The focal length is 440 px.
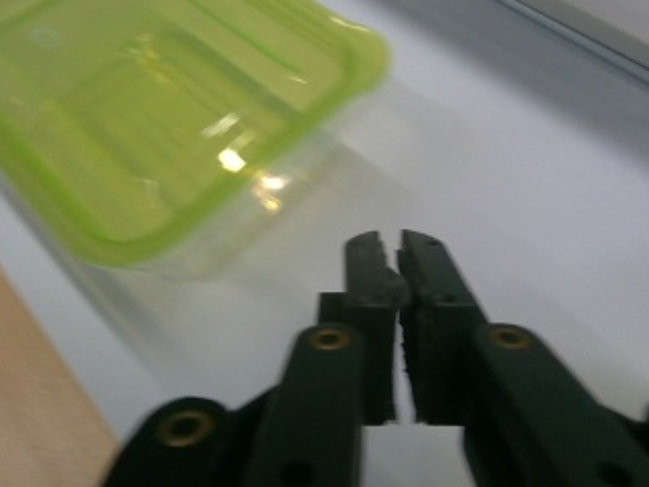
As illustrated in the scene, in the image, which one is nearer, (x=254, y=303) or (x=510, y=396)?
(x=510, y=396)

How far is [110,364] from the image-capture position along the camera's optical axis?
16.0cm

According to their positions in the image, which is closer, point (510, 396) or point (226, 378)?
point (510, 396)

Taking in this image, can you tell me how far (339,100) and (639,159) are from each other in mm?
129

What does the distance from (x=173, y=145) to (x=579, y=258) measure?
172mm

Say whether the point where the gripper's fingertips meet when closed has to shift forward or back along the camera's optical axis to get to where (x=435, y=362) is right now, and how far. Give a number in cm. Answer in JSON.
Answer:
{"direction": "back", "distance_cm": 3.6}

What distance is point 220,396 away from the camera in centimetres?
15.1

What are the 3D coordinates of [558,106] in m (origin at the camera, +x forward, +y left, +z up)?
(0.187, -0.103, 0.060)

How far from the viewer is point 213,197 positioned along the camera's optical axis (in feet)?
0.601

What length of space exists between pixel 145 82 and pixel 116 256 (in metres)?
0.094

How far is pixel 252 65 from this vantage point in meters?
0.213

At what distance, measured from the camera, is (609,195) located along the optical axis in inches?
6.57

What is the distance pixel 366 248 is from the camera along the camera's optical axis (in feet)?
0.333

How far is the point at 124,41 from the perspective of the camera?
0.228 meters

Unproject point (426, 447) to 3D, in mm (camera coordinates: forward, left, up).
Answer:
(137, -33, -65)

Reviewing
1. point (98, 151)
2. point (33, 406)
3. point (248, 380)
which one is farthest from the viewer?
point (98, 151)

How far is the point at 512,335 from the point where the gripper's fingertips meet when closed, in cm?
4.5

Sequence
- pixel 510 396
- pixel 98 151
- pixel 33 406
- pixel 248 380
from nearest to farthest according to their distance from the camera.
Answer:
1. pixel 510 396
2. pixel 248 380
3. pixel 33 406
4. pixel 98 151

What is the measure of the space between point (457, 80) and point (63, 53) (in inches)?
7.55

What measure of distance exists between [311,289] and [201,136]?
87 millimetres

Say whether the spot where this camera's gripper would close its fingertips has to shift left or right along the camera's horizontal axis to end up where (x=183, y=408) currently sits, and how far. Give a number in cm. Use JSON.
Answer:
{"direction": "left", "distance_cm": 3.4}

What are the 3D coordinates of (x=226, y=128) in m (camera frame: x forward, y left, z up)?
(0.199, 0.043, 0.051)

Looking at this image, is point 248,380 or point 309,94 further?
point 309,94

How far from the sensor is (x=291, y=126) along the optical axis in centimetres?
19.5

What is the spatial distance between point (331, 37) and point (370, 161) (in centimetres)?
7.1

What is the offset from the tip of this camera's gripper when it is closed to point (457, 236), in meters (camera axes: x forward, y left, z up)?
(0.055, -0.035, 0.009)

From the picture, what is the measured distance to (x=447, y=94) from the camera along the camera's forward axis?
0.643ft
